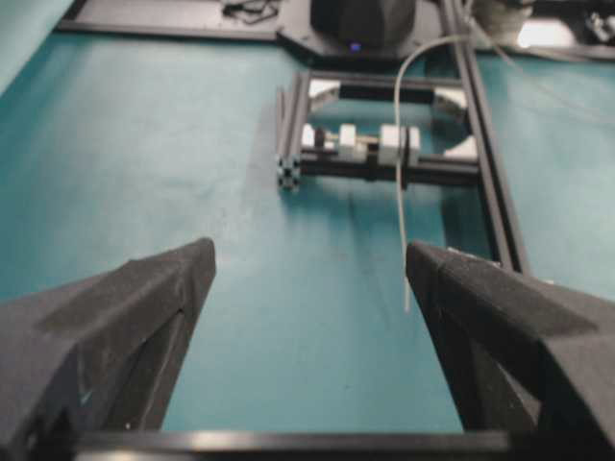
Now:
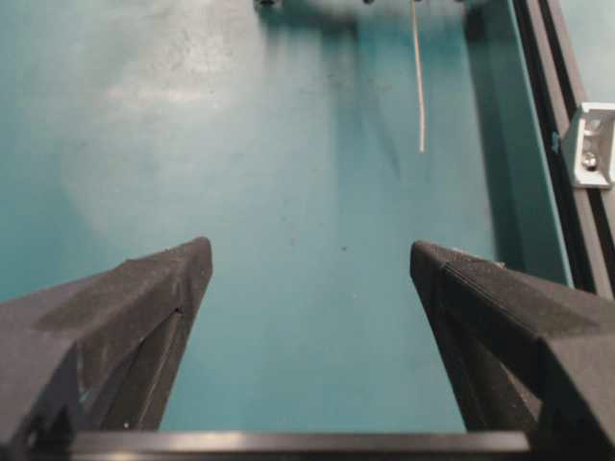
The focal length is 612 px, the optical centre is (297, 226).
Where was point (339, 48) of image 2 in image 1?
[342, 227]
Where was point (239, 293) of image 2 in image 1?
[260, 420]
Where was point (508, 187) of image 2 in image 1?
hidden
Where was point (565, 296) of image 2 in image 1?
on the gripper
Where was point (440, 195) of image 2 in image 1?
[420, 347]
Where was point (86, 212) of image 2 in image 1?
hidden
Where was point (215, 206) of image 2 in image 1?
[243, 350]
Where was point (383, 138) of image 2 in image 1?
[376, 300]
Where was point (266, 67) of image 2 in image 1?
[285, 240]
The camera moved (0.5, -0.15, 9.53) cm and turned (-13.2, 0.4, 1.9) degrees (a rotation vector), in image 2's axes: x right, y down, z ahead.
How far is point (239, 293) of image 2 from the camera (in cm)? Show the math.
Same point in image 1: (260, 420)
Lens distortion: small
Without the rotation = (260, 420) rotated by (13.2, -0.4, -1.9) degrees = (261, 274)
Disparity in x = 261 - 239 = 22 px
Pixels from centre = 261 - 297 = -36 px
Depth = (focal length × move right - pixels from centre × move ahead) / disparity = (612 × 0.5 - (-36) × 9.53) / 22 = (306 - (-343.08)) / 22 = 649.08 / 22 = 29.5 cm
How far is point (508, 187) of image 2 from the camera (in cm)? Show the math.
Same point in image 1: hidden, so can't triangulate
Estimated depth ≈ 32.5 cm
